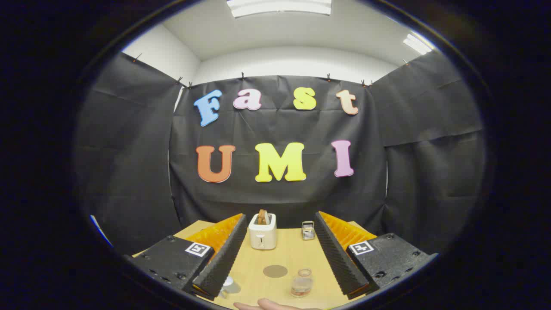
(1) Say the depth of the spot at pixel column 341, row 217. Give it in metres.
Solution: around 0.894m
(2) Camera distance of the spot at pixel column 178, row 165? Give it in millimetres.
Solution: around 925mm
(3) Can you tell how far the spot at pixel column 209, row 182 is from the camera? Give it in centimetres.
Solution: around 93.5cm
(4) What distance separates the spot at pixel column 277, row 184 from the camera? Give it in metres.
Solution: around 0.926m
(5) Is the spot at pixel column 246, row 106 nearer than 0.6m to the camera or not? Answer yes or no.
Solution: no
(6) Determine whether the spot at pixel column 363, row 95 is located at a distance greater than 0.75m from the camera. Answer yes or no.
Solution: yes
